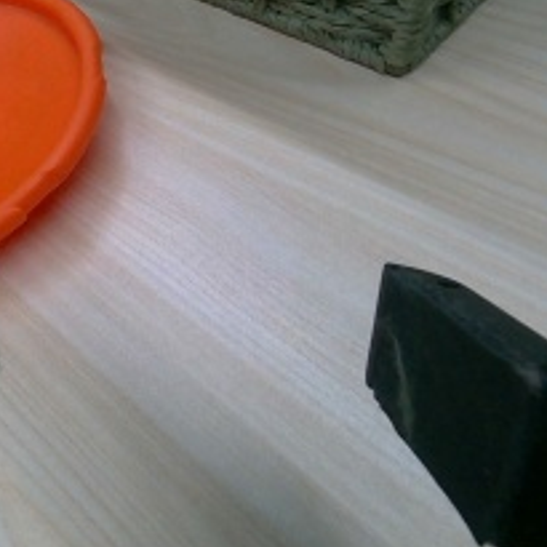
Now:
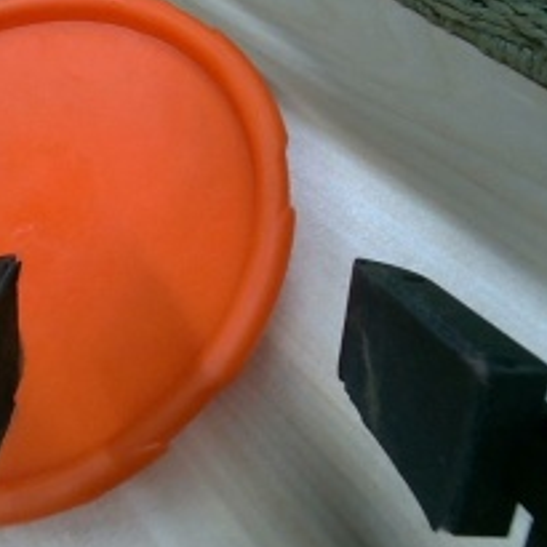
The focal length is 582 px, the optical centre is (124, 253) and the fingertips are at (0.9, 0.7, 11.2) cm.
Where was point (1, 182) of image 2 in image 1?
out of view
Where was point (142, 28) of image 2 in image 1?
[8, 2]
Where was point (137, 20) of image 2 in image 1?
out of view
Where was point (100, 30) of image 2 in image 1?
out of view
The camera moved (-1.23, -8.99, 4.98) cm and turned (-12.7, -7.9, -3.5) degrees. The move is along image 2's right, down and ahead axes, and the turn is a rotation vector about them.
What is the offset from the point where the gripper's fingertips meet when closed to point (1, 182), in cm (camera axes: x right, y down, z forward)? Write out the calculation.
Same point in image 1: out of view, so can't triangulate
Depth ≈ 17.0 cm
Right of the camera = (x − centre x) × depth ÷ focal length = (1 − 124) × 17.0 ÷ 582 = -3.6 cm
Down from the camera = (y − centre y) × depth ÷ focal length = (182 − 253) × 17.0 ÷ 582 = -2.1 cm
Offset = (right, down, depth) − fingertips = (-3.6, -2.1, 17.0) − (0.9, 0.7, 11.2) = (-4.5, -2.8, 5.8) cm
Between the fingers? no
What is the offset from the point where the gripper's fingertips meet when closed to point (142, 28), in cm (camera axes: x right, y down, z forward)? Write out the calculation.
Same point in image 1: (8, 2)
Lens distortion: small
With the camera's turn undone = (8, 2) rotated by (12.7, 7.9, 3.5) degrees = (102, -169)
Parallax in y = -169 − 28 = -197 px
Pixels from centre = -169 − 253 = -422 px
Depth = (focal length × move down − pixels from centre × move ahead) ÷ parallax = (582 × (-8.99) − (-422) × 4.98) ÷ (-197) = (-5232.18 − (-2101.56)) ÷ (-197) = -3130.62 ÷ (-197) = 15.9 cm
Right of the camera = (x − centre x) × depth ÷ focal length = (142 − 124) × 15.9 ÷ 582 = 0.5 cm
Down from the camera = (y − centre y) × depth ÷ focal length = (28 − 253) × 15.9 ÷ 582 = -6.1 cm
Offset = (right, down, depth) − fingertips = (0.5, -6.1, 15.9) − (0.9, 0.7, 11.2) = (-0.4, -6.8, 4.7) cm
Between the fingers? no
